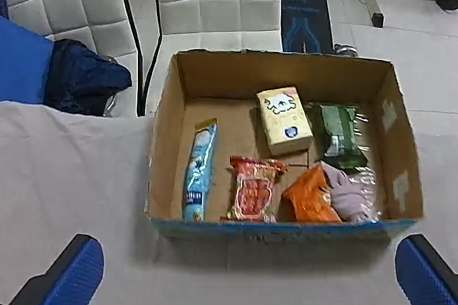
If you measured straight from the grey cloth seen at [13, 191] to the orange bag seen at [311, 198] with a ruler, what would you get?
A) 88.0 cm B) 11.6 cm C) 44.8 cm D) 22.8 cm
C
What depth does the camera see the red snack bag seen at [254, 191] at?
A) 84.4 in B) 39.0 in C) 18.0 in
C
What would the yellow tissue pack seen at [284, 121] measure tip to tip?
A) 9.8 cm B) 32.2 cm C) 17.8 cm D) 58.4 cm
A
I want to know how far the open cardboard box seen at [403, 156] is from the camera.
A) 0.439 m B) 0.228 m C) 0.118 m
A
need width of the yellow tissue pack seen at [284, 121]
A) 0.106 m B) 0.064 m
B
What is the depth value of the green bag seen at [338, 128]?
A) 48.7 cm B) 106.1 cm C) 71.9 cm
A
